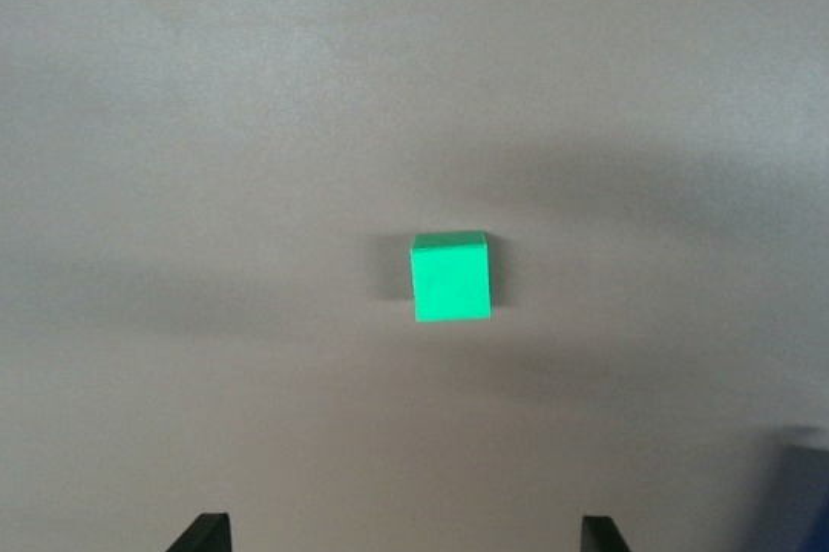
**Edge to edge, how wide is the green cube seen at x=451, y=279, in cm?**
3.4 cm

